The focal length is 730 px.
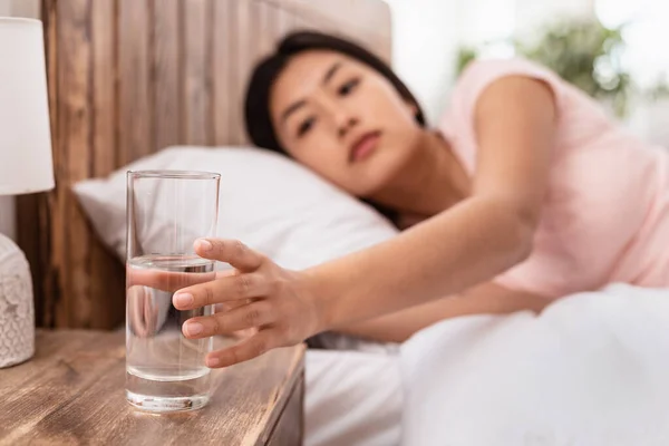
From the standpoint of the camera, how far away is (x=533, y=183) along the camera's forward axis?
3.45ft

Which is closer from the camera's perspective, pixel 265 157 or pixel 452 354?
pixel 452 354

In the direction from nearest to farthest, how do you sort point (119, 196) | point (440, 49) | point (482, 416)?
point (482, 416)
point (119, 196)
point (440, 49)

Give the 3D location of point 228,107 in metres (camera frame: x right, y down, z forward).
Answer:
(-0.25, -0.27, 1.69)

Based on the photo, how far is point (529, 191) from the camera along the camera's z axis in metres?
1.03

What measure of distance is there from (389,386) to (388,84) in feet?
2.77

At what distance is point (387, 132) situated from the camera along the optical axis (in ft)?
4.76

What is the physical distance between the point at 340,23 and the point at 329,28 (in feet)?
0.31

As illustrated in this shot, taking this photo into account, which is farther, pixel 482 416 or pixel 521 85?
pixel 521 85

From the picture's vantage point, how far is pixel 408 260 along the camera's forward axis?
828 millimetres

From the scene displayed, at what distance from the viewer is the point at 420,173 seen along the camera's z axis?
4.96 feet

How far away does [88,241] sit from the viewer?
1211mm

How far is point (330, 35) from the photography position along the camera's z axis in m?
1.71

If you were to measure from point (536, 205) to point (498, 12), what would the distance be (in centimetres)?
289

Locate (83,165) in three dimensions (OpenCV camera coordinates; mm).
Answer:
(-411, -94, 1185)

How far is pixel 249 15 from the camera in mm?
1734

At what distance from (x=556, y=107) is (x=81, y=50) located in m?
0.83

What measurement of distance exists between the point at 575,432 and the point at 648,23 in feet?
10.2

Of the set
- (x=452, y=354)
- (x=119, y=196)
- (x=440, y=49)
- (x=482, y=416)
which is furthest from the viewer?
(x=440, y=49)

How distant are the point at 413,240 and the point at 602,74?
2526 mm

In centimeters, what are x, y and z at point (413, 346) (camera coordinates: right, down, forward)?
(11, 17, 98)

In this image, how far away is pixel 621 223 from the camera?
49.8 inches

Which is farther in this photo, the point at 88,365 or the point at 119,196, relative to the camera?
the point at 119,196
